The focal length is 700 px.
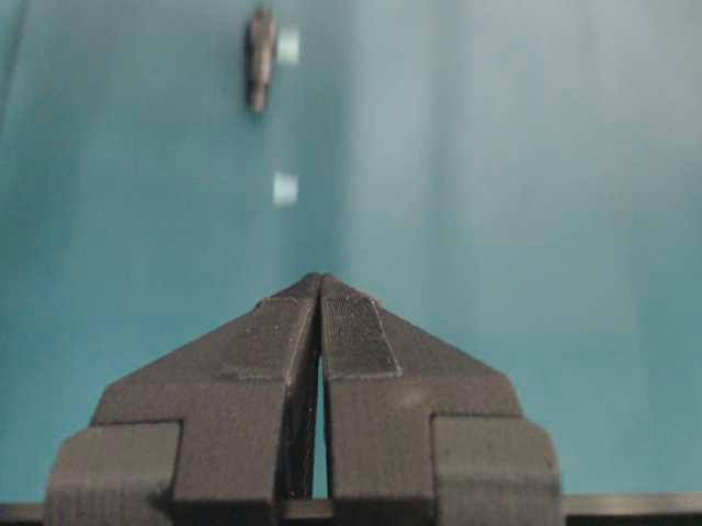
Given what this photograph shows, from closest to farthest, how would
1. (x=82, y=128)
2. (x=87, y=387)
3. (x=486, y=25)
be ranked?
(x=87, y=387) → (x=82, y=128) → (x=486, y=25)

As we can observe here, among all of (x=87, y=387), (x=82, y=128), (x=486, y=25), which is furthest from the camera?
(x=486, y=25)

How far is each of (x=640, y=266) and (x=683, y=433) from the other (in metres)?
0.09

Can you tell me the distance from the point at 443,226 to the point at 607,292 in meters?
0.09

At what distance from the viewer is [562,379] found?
0.35 meters

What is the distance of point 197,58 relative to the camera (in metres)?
0.39

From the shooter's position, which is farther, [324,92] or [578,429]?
[324,92]

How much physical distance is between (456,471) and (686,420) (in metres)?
0.33

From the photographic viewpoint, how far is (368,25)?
409 millimetres

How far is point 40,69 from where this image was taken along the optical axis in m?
0.38

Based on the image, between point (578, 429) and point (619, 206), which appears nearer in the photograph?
point (578, 429)

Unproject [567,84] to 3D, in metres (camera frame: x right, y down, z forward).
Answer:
(0.135, -0.102, 0.409)

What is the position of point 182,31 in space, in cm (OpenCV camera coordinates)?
(-8.8, -12.9, 39.5)

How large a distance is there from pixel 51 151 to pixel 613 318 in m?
0.31

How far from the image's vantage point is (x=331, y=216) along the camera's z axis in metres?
0.37

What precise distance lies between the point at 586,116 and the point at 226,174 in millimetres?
209

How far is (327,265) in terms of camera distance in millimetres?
358

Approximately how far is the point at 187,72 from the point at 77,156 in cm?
7.6

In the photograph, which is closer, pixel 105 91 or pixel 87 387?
pixel 87 387

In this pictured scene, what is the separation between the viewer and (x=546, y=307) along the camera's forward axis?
0.36m

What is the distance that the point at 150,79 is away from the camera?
0.38 metres

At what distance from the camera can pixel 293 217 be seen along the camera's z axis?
365 mm

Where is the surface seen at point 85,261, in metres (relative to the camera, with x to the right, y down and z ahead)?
(-0.125, 0.001, 0.346)
